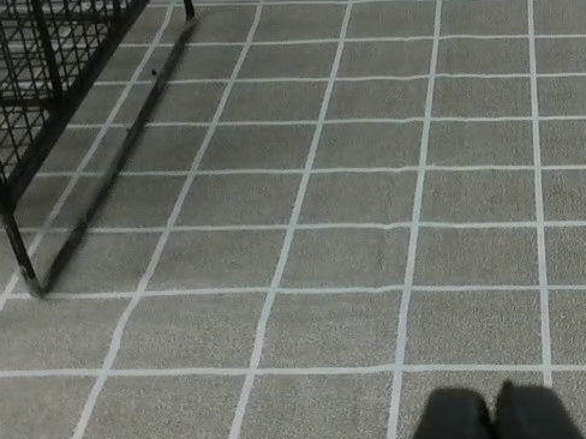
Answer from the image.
<question>How far is the point at (520, 269) from where the picture was taken in inches?</question>
<answer>The depth is 14.8 in.</answer>
<question>What is the Euclidean distance between the point at (386, 404) and the point at (294, 196) in inches?</question>
<answer>Estimated: 4.9 in.</answer>
<question>What's the range from the camera to the point at (420, 185) in inches?</question>
<answer>Its depth is about 16.9 in.</answer>
<question>Less than 10 in between the lens and the point at (436, 229)? Write 1 for yes and 0 for no.</question>
<answer>0</answer>
<question>camera to the point at (294, 196) distance pls
(Unit: inches)</question>
<answer>I'd estimate 17.2 in.</answer>
<question>Compute the depth difference, the point at (435, 168) minus the point at (386, 404). (Unit: inches)</question>
<answer>The gap is 4.0 in.</answer>
